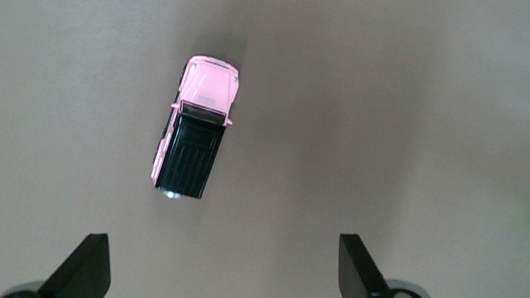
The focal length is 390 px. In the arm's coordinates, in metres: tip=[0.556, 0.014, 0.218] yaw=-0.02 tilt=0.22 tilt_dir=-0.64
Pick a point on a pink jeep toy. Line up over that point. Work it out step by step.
Pink jeep toy: at (195, 139)
Where the gripper would land: (200, 121)
Offset right in the image: about -0.006 m
Offset up in the image: about -0.015 m
Image right, in the arm's axes = (cos(yaw), sin(yaw)) = (cos(-0.02), sin(-0.02)) = (1.000, -0.020)
Image up, in the arm's axes = (-sin(yaw), cos(yaw)) = (0.020, 1.000)
Move = offset right * image right + offset up * image up = -0.006 * (1.000, -0.020) + (-0.015) * (0.020, 1.000) = (-0.006, -0.015) m
New position = tip + move = (0.556, 0.014) + (-0.006, -0.015) = (0.550, -0.001) m
Distance to move = sqrt((-0.006)^2 + (-0.015)^2) = 0.016 m
Lined up before the move (within 0.02 m)? 0.016 < 0.02, so yes
